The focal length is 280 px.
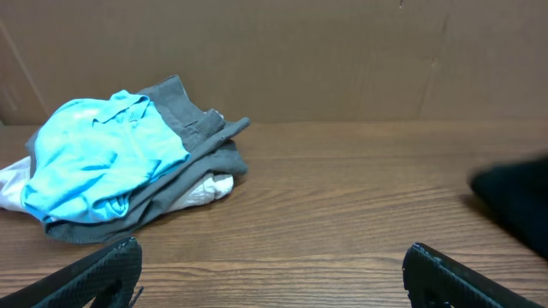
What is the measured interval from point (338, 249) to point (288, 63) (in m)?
0.379

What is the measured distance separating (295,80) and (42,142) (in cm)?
42.7

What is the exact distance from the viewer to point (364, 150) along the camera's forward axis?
0.510 metres

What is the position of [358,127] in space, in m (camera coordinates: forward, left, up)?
(0.597, -0.179, 0.058)

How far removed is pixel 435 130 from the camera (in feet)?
1.926

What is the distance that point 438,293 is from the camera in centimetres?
7.7

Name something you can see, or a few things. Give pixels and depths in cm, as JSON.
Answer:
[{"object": "clothes", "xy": [514, 192], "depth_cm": 33.9}, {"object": "cardboard wall", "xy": [299, 51], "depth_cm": 54.2}]

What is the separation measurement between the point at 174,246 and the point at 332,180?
23.9 cm

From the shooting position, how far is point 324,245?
315 millimetres

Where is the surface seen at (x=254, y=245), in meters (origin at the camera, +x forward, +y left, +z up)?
(0.313, 0.023, -0.103)

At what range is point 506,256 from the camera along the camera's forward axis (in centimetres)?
30.3

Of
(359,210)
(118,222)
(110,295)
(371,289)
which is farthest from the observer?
(359,210)

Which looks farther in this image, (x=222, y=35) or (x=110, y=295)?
(x=222, y=35)

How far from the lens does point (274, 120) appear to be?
2.029 ft

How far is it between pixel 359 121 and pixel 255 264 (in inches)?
17.24

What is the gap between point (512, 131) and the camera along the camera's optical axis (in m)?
0.586

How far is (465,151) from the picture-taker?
0.510 metres

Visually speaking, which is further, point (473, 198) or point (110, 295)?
point (473, 198)
